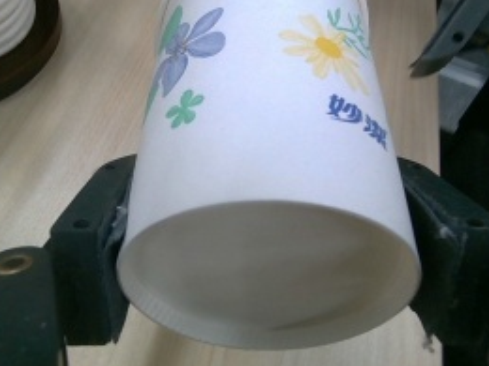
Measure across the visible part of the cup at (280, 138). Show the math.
Real size ≈ 4.7 cm
Edges: (137, 168), (385, 117)
Size in pixels = √((385 - 137)² + (168 - 117)²) = 253 px
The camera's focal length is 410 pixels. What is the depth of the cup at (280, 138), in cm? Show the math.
Distance from the camera = focal length × real size / size in pixels = 410 × 4.7 / 253 = 7.6 cm
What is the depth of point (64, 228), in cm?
6.7
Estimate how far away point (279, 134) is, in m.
0.063
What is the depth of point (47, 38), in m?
0.181
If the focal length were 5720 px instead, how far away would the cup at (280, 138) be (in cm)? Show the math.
Distance from the camera = focal length × real size / size in pixels = 5720 × 4.7 / 253 = 106.3 cm
